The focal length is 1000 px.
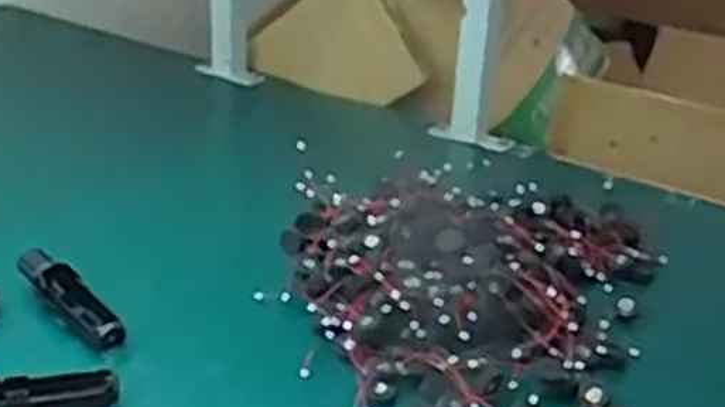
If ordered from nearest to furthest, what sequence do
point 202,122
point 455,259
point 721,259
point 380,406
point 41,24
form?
1. point 380,406
2. point 455,259
3. point 721,259
4. point 202,122
5. point 41,24

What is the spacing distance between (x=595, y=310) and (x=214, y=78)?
631 millimetres

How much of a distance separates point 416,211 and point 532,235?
9.3cm

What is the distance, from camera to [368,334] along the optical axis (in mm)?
695

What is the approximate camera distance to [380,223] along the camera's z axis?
767 millimetres

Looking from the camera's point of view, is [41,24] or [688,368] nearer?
[688,368]

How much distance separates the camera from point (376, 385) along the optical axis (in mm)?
656

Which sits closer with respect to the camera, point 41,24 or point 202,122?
point 202,122

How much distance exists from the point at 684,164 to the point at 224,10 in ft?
1.814

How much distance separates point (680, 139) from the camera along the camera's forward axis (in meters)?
1.055

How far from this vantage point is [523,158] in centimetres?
101.1

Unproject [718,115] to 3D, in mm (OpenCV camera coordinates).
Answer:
(356, -88, 1011)

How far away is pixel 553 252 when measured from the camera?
0.788 metres

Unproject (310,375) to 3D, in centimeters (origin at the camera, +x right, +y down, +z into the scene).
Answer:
(-3.5, 11.6, 67.6)

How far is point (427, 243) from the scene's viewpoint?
73.5 cm

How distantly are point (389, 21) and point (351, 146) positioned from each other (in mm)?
146

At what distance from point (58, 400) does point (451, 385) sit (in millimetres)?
251

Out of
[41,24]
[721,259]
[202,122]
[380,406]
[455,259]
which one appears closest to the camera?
[380,406]

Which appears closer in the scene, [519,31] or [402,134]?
[402,134]

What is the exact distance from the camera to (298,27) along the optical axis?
45.63 inches

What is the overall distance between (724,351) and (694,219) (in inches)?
9.45

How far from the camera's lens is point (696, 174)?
1.086m

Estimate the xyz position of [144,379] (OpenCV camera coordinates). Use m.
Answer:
(-0.146, 0.118, 0.668)
